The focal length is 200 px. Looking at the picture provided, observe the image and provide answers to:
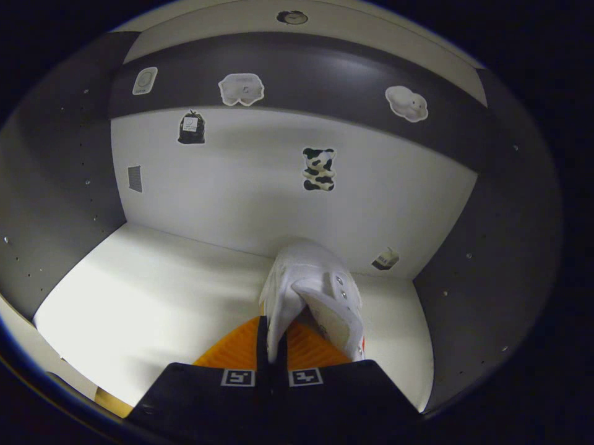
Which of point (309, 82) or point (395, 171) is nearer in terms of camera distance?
point (309, 82)

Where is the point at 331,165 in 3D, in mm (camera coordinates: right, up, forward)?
(35, 62, 184)

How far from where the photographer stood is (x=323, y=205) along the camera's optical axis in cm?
20.9

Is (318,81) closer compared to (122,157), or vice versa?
(318,81)

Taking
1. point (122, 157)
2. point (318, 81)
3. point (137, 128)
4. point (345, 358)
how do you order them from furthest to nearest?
point (122, 157) > point (137, 128) > point (318, 81) > point (345, 358)

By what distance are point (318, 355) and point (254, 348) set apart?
0.116 ft

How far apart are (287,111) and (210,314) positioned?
0.236m

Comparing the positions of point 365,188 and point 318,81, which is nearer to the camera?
point 318,81

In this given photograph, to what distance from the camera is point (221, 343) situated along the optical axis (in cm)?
8.8

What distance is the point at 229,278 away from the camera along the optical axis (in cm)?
21.4

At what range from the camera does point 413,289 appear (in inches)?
10.09

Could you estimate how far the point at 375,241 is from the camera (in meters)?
0.231

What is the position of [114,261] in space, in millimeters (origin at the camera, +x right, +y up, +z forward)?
(-242, -59, 174)

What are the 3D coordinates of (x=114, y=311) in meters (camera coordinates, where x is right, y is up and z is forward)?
(-0.188, -0.109, 0.118)

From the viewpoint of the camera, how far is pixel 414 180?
18.2cm

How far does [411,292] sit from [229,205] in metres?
0.296

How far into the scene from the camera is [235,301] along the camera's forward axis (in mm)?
187

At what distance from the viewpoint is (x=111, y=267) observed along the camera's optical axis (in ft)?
0.536

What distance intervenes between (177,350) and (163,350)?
0.047 ft

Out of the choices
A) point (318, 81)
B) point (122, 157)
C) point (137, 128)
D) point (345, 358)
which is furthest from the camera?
point (122, 157)

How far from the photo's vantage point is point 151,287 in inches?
6.56

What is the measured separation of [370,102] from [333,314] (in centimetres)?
20.2

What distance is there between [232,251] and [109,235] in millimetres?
217
